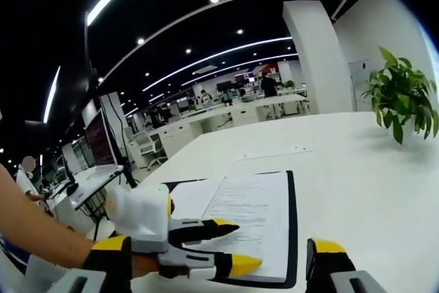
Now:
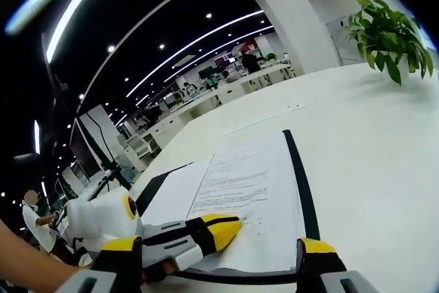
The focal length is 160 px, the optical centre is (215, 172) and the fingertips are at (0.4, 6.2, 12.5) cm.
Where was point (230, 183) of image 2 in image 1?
[236, 207]
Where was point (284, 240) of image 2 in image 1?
[276, 257]
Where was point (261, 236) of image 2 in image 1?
[259, 251]
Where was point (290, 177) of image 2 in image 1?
[285, 214]
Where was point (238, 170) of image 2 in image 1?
[244, 198]
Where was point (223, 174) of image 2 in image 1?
[231, 198]
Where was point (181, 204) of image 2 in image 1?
[191, 216]
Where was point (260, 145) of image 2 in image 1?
[265, 180]
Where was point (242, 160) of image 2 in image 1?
[248, 189]
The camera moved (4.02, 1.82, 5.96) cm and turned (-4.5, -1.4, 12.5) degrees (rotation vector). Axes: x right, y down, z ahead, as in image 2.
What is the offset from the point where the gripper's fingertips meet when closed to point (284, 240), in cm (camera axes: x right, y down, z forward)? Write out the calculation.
Same point in image 1: (276, 257)
Lens distortion: too large to triangulate
Depth ~ 14.7 cm
Right of the camera ~ 7.3 cm
Down from the camera ~ 7.2 cm
Offset = (right, down, depth) - fingertips = (7.3, 7.2, 14.7) - (0.4, 6.2, 12.5) = (6.9, 1.0, 2.2) cm
Is that point where the fingertips would close? no
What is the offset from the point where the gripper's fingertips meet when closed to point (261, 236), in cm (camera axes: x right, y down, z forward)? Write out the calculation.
Same point in image 1: (259, 251)
Lens distortion: too large to triangulate
Depth ~ 16.6 cm
Right of the camera ~ 5.3 cm
Down from the camera ~ 7.3 cm
Offset = (right, down, depth) - fingertips = (5.3, 7.3, 16.6) - (0.4, 6.2, 12.5) = (4.9, 1.1, 4.1) cm
Is that point where the fingertips would close? no
